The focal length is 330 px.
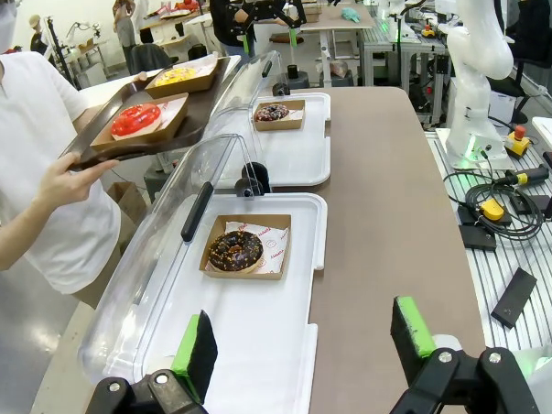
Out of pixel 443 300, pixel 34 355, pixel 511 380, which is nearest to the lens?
pixel 511 380

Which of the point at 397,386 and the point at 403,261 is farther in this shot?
the point at 403,261

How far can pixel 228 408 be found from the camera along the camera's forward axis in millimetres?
378

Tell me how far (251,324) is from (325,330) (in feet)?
0.362

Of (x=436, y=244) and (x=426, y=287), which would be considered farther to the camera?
(x=436, y=244)

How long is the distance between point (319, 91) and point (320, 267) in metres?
0.733

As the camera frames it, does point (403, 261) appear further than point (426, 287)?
Yes

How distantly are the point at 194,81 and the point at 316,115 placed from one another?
0.426 metres

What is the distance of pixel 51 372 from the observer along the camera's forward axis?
1295 millimetres

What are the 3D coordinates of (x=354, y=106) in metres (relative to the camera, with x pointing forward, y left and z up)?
(0.946, -0.236, 0.301)

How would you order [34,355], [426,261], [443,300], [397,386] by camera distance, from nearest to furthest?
1. [397,386]
2. [443,300]
3. [426,261]
4. [34,355]

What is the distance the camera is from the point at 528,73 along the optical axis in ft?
9.718

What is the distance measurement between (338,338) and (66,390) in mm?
1533

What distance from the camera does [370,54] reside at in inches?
83.10

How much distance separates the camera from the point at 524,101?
5.929 ft

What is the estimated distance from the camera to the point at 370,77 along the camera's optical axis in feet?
7.368

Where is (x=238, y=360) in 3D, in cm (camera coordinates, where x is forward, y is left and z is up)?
(43.1, 5.3, -21.5)

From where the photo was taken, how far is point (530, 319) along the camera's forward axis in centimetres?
51.9

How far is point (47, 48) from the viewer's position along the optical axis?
117.70 inches

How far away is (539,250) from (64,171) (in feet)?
3.377

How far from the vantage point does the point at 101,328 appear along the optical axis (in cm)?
31.1

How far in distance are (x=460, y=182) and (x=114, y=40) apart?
538.7cm

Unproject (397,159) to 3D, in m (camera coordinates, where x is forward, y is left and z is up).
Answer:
(0.729, -0.282, 0.110)
